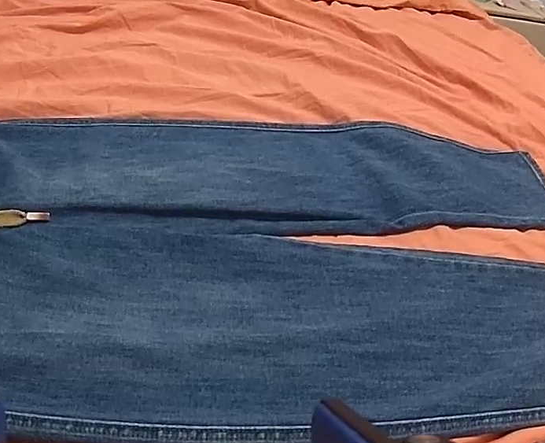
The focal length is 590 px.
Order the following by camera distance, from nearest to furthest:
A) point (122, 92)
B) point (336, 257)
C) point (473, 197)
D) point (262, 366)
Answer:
point (262, 366), point (336, 257), point (473, 197), point (122, 92)

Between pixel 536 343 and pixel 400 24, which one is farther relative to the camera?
pixel 400 24

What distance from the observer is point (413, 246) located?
0.593 meters

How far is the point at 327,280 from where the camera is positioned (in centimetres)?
53.6

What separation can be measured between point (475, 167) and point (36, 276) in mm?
540

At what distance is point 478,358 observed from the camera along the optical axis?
1.586 ft

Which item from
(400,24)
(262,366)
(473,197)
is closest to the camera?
(262,366)

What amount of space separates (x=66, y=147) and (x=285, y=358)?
0.383 metres

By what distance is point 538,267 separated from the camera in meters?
0.577

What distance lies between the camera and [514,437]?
0.416 metres

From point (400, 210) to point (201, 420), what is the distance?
0.334 meters

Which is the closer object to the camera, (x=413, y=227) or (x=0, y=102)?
(x=413, y=227)

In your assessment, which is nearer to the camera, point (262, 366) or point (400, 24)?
point (262, 366)

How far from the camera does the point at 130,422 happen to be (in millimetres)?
392

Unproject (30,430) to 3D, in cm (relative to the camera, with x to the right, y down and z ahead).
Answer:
(-16.5, 14.5, 36.2)

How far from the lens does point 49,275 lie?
49.3 cm

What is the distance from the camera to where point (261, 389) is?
0.437m

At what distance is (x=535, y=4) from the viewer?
1.783 meters

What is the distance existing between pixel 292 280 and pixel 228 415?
15.6cm

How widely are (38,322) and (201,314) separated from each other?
0.140m

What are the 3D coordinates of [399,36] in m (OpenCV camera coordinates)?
(0.237, -0.332, 1.006)

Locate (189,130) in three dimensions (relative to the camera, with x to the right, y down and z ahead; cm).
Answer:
(-10.4, -11.6, 73.3)

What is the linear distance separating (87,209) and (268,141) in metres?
0.258
